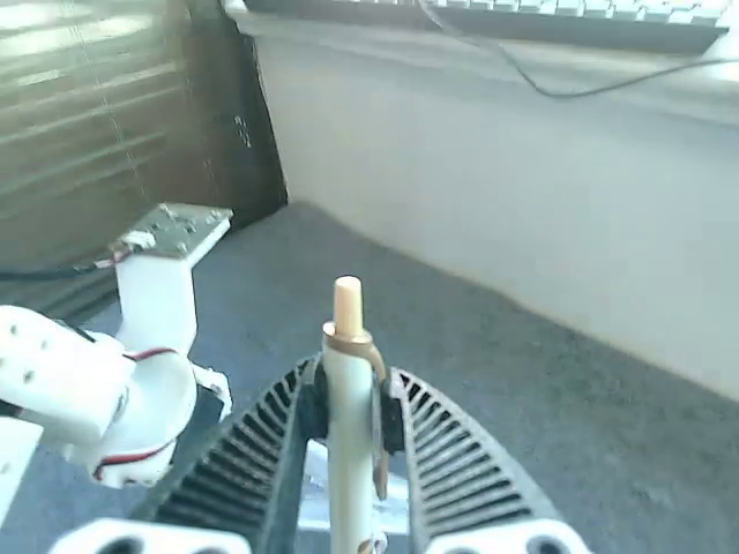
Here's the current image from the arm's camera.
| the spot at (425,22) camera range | 427 mm |
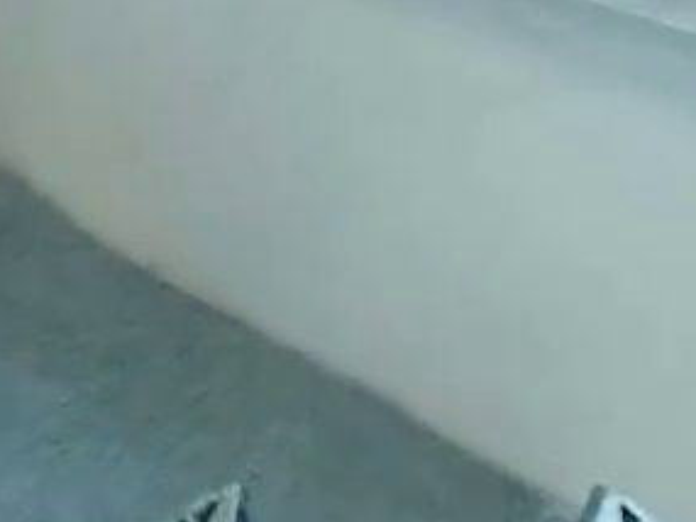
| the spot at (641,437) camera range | 498 mm |
